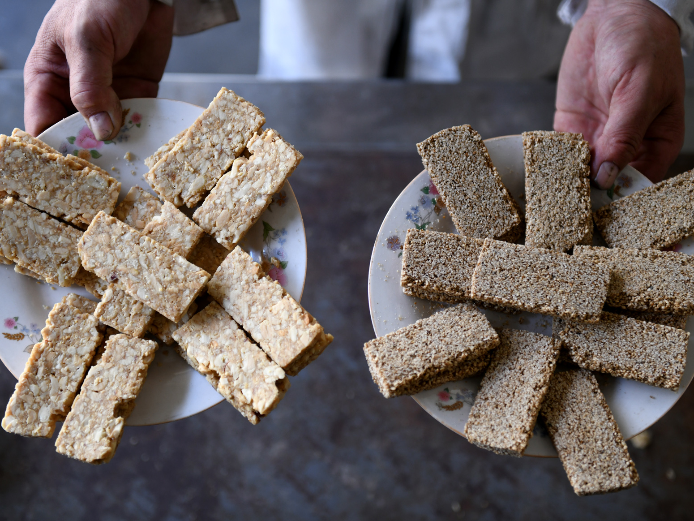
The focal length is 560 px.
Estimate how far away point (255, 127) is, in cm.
33.5
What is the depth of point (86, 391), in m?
0.315
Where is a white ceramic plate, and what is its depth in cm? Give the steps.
Position in the image: (413, 309)
Endpoints: (379, 233), (684, 390)
Span in the image = sqrt((684 - 379)^2 + (390 - 233)^2) = 343 px
True span: about 20.0 cm
Depth = focal length * true span / span in the image = 560 * 20.0 / 343 = 32.7 cm
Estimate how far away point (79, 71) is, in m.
0.326
